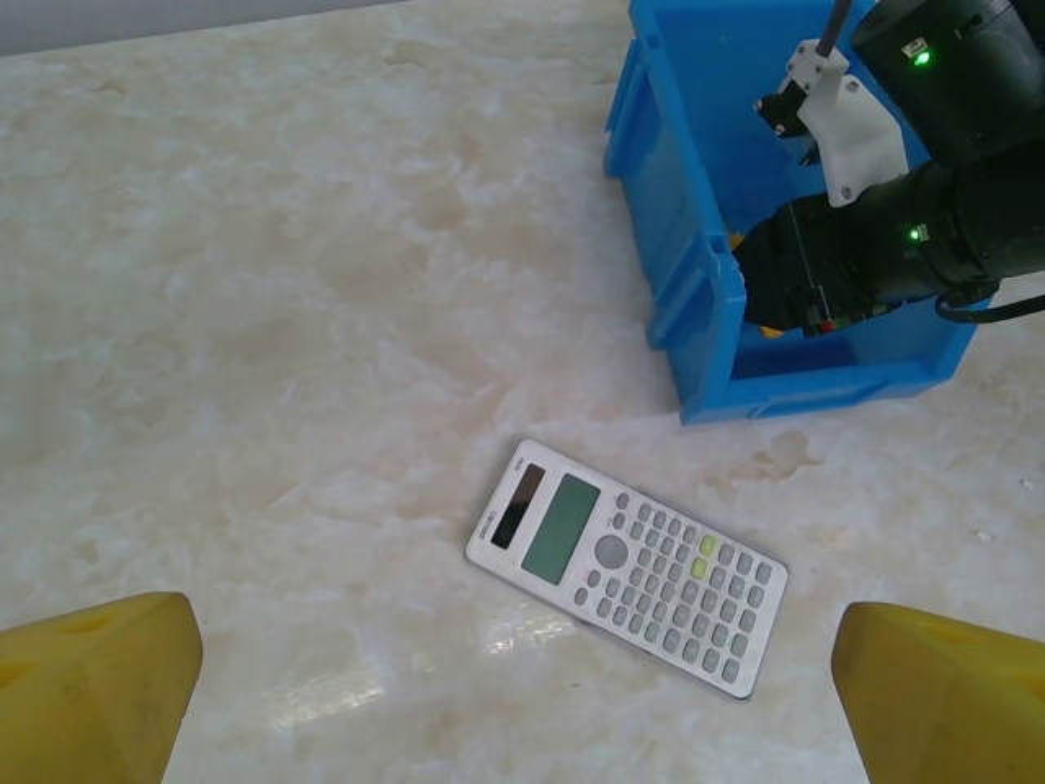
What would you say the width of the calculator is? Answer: That'd be about 7.7 cm.
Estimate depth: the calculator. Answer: 35.5 cm from the camera.
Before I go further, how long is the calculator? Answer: That's around 16.9 cm.
